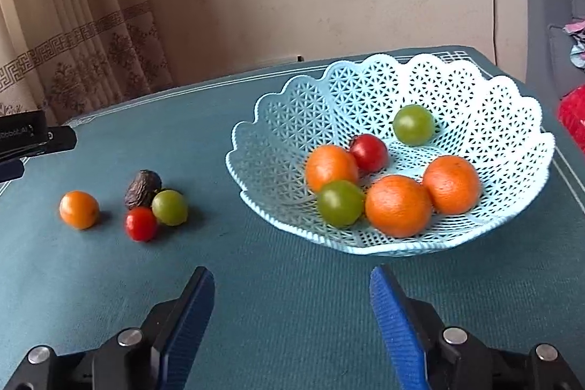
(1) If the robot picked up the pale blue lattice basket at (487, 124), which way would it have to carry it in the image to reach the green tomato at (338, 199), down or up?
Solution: down
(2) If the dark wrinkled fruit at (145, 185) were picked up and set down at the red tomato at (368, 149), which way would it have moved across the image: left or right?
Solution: right
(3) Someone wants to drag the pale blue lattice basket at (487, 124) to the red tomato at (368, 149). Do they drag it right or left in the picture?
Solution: left
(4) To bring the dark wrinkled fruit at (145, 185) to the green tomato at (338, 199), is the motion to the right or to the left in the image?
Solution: right
